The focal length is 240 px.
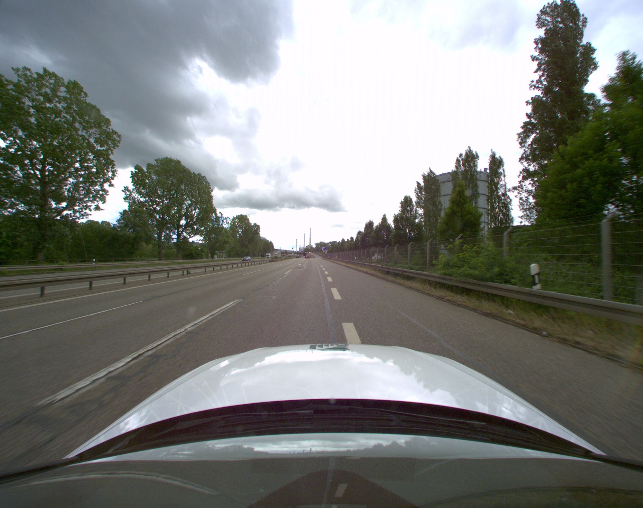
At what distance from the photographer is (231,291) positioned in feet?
33.9

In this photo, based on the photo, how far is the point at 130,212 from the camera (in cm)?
4382

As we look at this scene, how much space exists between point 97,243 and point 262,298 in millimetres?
50498

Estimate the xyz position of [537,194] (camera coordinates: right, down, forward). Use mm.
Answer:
(7204, -1953, 8196)

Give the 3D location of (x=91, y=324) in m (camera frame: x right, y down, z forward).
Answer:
(-5.35, 1.61, 5.50)

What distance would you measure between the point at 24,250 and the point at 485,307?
42.9 meters

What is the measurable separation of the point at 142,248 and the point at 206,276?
121 ft

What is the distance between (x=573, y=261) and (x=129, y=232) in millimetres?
59330

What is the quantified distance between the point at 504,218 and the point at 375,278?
71.0 feet

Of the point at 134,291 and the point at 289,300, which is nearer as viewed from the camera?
the point at 289,300

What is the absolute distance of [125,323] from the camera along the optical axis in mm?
5420

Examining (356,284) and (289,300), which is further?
(356,284)

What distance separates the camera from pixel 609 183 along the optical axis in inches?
278

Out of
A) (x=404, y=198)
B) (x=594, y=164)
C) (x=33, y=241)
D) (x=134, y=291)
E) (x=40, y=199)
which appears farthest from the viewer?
(x=40, y=199)

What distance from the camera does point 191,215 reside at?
61.0 m

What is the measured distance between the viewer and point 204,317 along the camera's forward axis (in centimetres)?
588

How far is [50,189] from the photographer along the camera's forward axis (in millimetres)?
27099

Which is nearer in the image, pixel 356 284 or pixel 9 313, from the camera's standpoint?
pixel 9 313

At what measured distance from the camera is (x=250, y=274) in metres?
20.5

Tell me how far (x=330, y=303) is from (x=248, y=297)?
3217 mm

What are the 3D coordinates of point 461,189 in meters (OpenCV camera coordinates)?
(8.18, -3.74, 14.55)

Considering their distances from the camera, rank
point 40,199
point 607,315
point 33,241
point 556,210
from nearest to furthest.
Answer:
point 607,315 < point 556,210 < point 33,241 < point 40,199

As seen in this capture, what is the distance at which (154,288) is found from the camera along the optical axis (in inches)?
473
